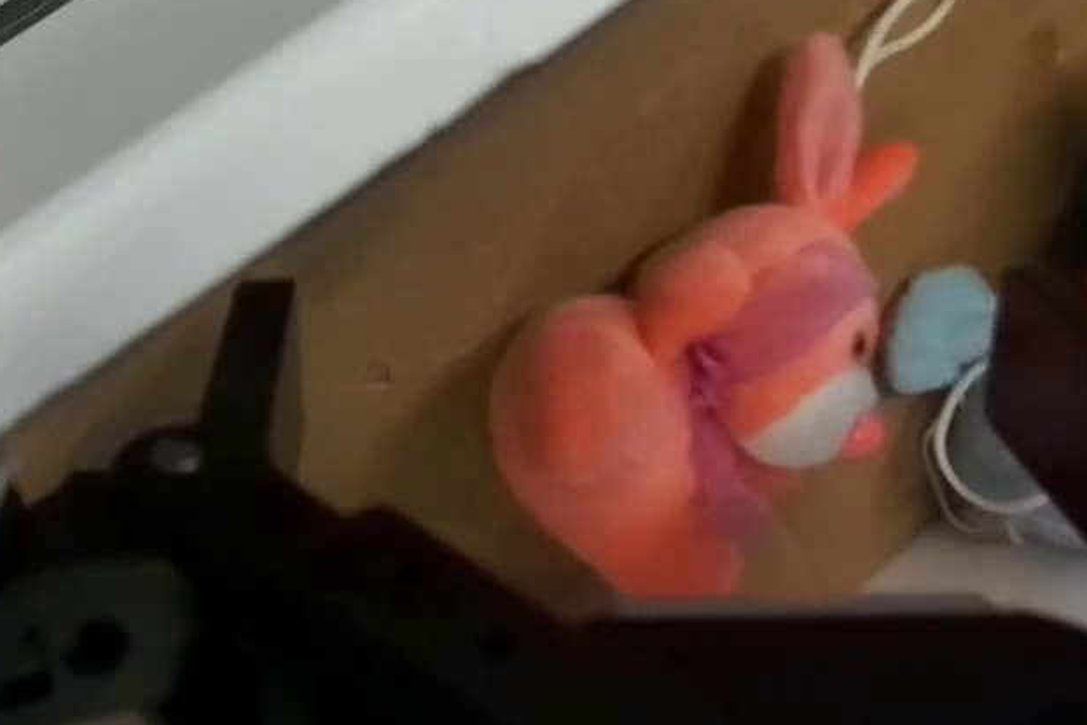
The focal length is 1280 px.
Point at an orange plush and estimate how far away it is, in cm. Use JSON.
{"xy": [687, 388], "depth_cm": 17.7}
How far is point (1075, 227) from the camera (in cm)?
22.3
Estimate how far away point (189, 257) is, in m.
0.098
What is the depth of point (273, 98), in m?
0.098
